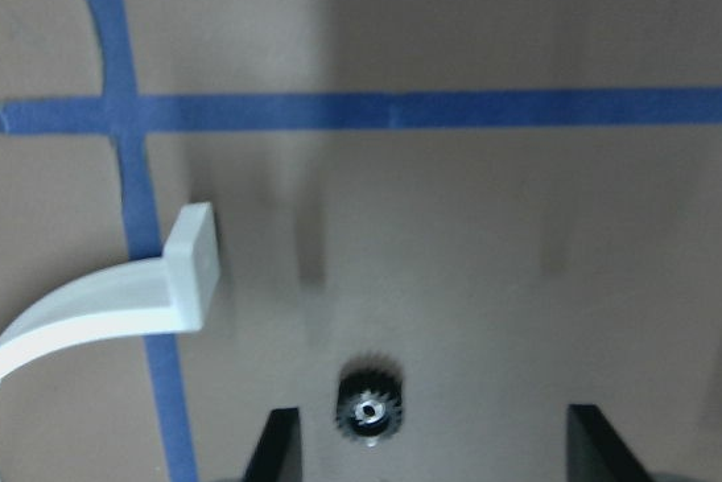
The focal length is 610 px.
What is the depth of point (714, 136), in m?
0.167
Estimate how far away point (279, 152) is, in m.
0.166
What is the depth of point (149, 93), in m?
0.159
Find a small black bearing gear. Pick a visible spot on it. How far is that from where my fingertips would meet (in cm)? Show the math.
Where the fingertips would meet: at (432, 434), depth ≈ 16.0 cm
Small black bearing gear: at (368, 413), depth ≈ 19.3 cm
Ahead = object depth - fingertip depth = 19.3 - 16.0 = 3.3 cm
Right of the fingertips ≈ -1.7 cm
Down from the fingertips ≈ 0.5 cm
Distance = √(ahead² + right² + down²) = √(3.3² + (-1.7)² + 0.5²) = 3.7 cm
